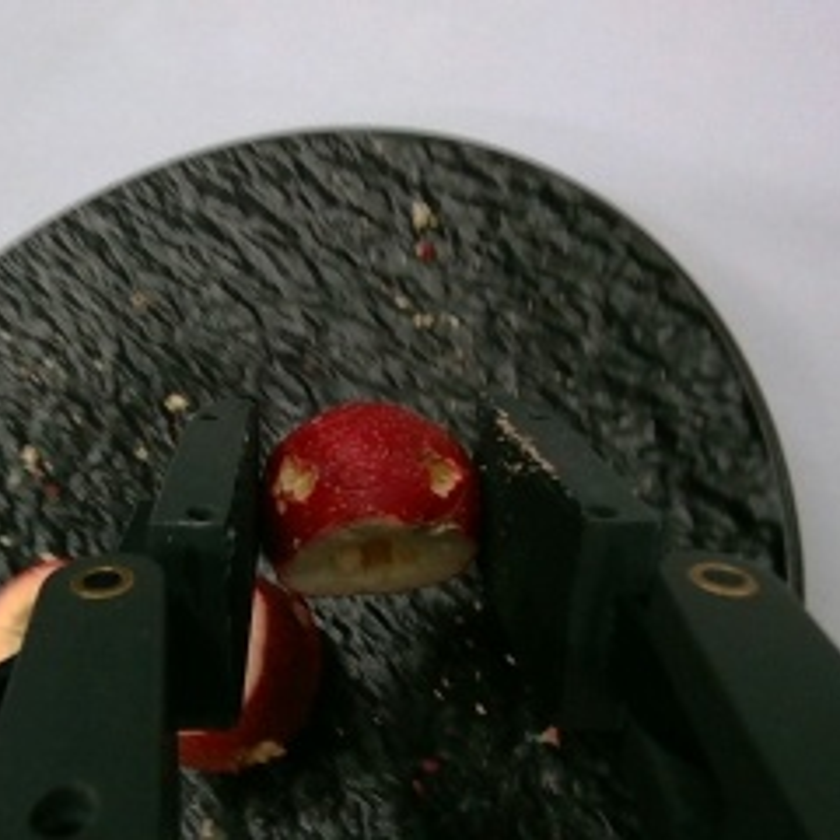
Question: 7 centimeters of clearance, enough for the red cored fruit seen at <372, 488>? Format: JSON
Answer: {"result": true}

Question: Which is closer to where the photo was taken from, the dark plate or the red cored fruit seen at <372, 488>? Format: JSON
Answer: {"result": "red cored fruit"}

